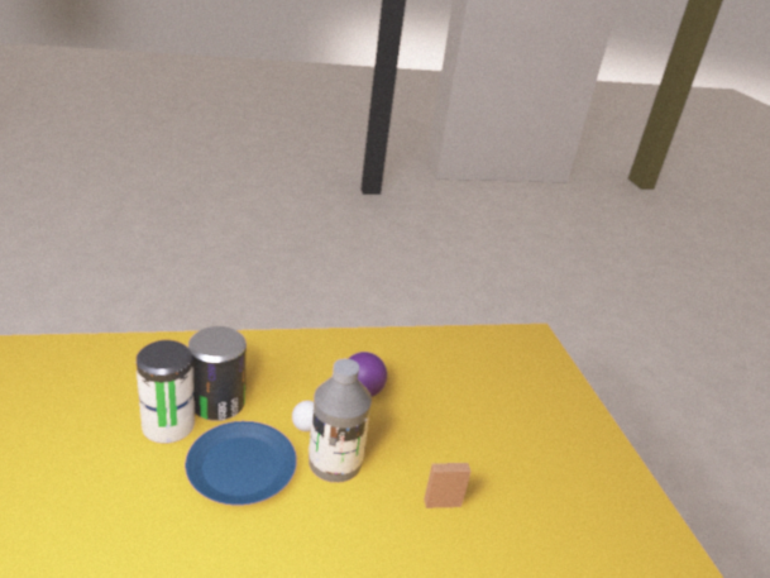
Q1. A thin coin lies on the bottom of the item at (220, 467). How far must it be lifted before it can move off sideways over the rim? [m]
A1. 0.009 m

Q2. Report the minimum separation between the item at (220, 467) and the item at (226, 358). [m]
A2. 0.013 m

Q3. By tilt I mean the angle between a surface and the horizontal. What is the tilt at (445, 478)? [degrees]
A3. 89°

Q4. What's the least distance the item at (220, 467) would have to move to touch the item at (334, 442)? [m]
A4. 0.016 m

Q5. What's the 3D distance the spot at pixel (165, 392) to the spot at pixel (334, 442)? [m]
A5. 0.213 m

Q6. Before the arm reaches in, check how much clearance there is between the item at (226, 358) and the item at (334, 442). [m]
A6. 0.116 m

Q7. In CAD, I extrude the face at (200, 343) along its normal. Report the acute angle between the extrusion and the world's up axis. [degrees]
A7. 1°

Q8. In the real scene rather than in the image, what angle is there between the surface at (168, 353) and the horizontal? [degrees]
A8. 0°

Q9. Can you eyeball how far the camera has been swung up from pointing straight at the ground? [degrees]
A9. 58°

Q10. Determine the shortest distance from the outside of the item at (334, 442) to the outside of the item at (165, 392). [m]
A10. 0.157 m

